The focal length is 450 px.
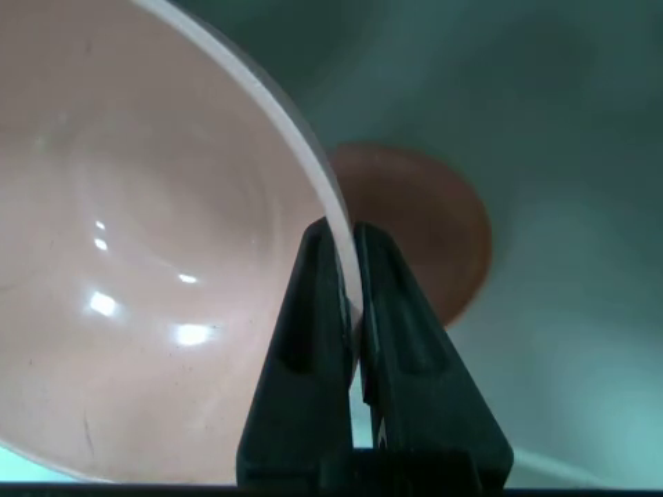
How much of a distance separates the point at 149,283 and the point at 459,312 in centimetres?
18.0

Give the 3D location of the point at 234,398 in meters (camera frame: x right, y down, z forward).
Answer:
(-0.033, 0.051, 0.152)

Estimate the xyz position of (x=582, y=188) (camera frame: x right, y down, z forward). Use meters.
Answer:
(0.179, -0.043, 0.328)

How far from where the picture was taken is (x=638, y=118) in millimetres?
356

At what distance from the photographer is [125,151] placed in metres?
0.15

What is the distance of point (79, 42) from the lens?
4.82 inches

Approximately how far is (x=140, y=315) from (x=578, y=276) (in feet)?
0.83

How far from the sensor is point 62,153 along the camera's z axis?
153 millimetres

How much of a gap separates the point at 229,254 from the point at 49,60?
3.17 inches

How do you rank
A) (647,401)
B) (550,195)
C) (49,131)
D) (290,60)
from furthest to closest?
(290,60), (550,195), (647,401), (49,131)

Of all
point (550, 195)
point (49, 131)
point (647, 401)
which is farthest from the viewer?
point (550, 195)

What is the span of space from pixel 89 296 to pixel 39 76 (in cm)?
8.0

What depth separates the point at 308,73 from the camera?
45.9 centimetres

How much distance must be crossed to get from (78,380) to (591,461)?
23.7 cm

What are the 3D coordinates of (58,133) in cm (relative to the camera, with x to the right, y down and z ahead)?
(-9.2, -3.9, 14.8)

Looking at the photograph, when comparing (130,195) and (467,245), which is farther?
(467,245)

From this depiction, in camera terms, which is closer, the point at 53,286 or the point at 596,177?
the point at 53,286

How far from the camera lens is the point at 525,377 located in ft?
0.83

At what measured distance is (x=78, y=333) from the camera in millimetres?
166

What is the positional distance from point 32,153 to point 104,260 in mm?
44

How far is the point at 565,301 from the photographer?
0.28 metres

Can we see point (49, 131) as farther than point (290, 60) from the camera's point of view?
No

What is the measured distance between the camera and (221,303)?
0.17m
